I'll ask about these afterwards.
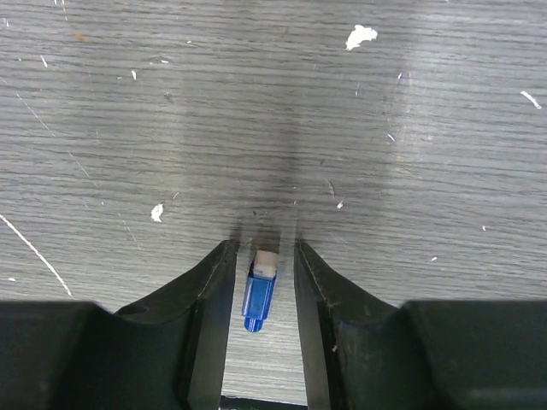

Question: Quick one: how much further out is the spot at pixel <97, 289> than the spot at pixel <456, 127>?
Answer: 4.6 centimeters.

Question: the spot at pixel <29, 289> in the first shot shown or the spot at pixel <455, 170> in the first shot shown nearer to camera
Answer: The spot at pixel <455, 170> in the first shot shown.

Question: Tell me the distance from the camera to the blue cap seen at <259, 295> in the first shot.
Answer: 15.1 centimeters.

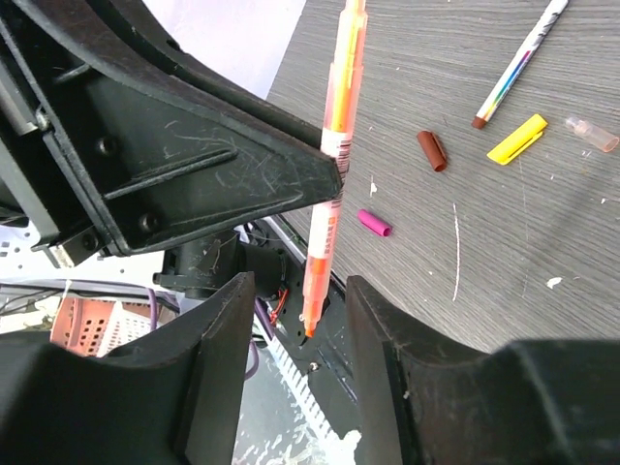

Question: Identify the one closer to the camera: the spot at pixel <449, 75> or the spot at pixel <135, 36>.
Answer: The spot at pixel <135, 36>.

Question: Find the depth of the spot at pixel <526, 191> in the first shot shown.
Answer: 13.1 centimeters.

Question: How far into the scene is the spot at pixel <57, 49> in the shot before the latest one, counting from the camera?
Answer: 12.3 centimeters.

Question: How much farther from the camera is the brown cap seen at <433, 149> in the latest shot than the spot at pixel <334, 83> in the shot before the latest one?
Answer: 20.6 centimeters.

